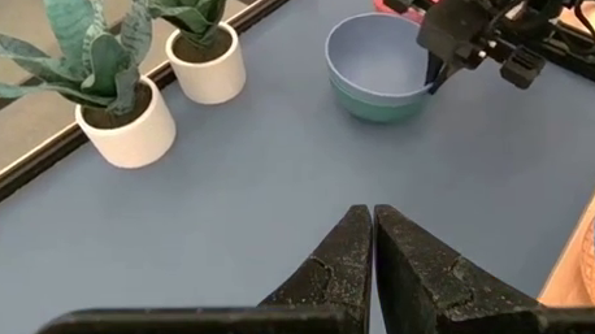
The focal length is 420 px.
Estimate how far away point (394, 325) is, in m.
0.083
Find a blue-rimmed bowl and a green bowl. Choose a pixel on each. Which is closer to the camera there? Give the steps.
Blue-rimmed bowl: at (376, 57), depth ≈ 59.0 cm
Green bowl: at (373, 113), depth ≈ 51.9 cm
Comparison: 51.9 < 59.0
Answer: green bowl
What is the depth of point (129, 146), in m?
0.502
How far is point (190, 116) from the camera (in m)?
0.583
